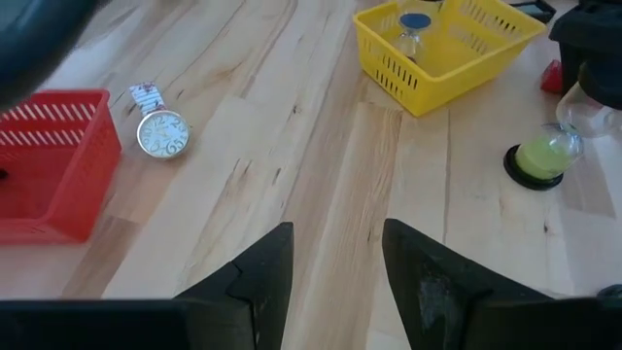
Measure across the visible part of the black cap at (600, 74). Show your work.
Actual size ≈ 2.6 cm
Opposite edges: (600, 59), (600, 102)
Size in pixels = 102 − 59 = 43 px
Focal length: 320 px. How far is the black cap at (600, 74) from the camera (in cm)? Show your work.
Distance from the camera = focal length × actual size ÷ size in pixels = 320 × 2.6 ÷ 43 = 19.3 cm
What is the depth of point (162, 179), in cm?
25.9
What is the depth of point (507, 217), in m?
0.246
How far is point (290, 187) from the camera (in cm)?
25.8
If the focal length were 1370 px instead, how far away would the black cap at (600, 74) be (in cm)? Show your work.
Distance from the camera = focal length × actual size ÷ size in pixels = 1370 × 2.6 ÷ 43 = 82.8 cm
